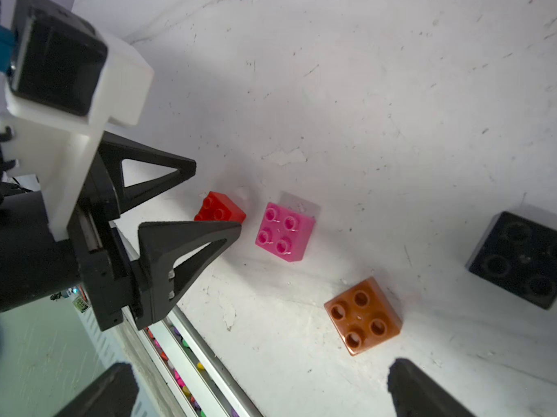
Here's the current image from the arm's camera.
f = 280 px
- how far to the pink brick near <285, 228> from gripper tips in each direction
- Right: 0.7 inches; up: 0.0 inches; forward: 4.0 inches
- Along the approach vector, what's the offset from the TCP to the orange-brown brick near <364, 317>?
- Approx. 2.2 inches
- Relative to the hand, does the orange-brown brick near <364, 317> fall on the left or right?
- Right
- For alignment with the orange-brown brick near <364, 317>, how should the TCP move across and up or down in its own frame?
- Right: 2.4 inches; down: 1.2 inches
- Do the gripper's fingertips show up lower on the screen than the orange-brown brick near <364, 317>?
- Yes
